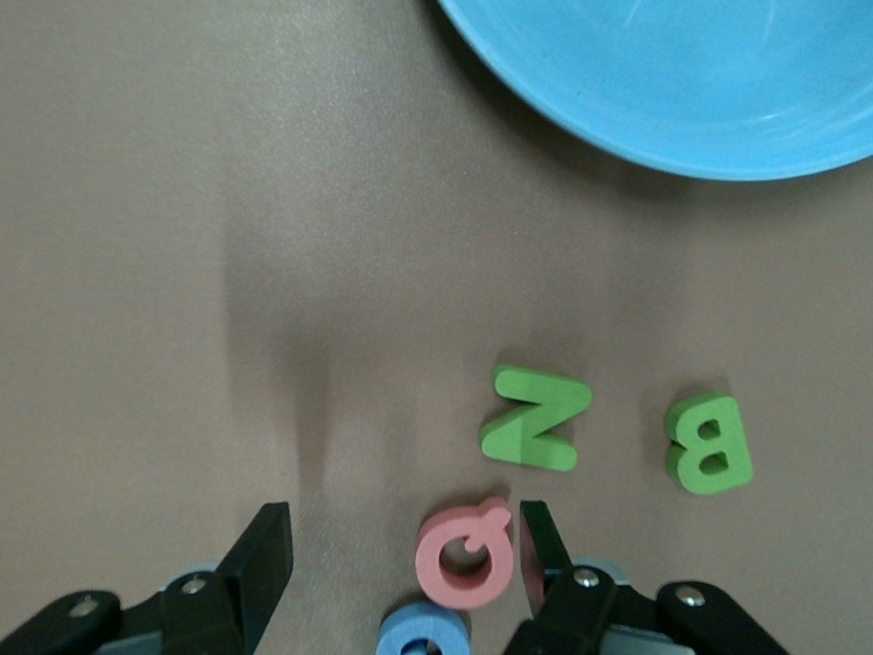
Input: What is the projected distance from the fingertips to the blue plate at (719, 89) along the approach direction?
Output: 0.012m
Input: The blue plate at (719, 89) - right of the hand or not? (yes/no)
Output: yes
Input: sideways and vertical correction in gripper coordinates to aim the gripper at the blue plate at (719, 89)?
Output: 0.097m to the right / 0.133m up
